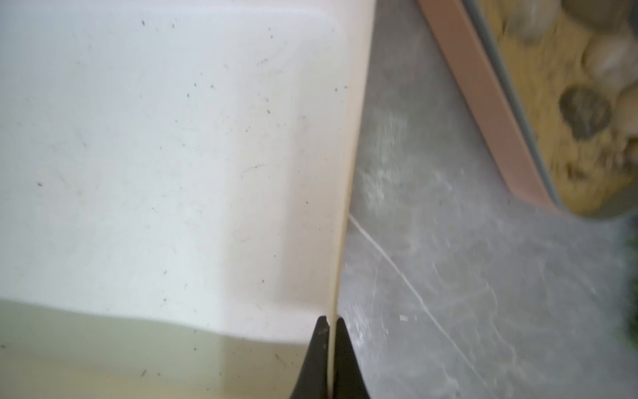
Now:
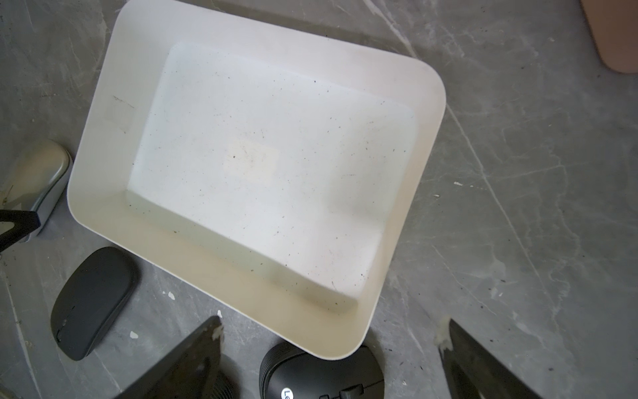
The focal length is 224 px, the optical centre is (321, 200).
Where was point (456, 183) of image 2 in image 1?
[401, 317]
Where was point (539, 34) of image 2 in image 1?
[449, 167]
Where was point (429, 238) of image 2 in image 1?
[388, 369]
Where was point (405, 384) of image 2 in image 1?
out of view
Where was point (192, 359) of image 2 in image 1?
on the gripper
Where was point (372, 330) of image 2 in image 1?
out of view
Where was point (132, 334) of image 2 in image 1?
out of view
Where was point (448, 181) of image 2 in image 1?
[394, 317]
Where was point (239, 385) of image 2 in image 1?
out of view
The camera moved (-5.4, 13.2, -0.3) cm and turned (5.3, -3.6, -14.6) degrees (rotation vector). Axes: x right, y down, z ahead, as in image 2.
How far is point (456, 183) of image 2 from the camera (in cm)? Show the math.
Same point in image 1: (401, 317)
Lens distortion: small, but non-square pixels can throw off triangulation
Depth by eye ≈ 17.2 cm
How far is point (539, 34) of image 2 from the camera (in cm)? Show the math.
Same point in image 1: (449, 167)
Lens distortion: small, but non-square pixels can throw off triangulation
Depth by eye ≈ 16.4 cm
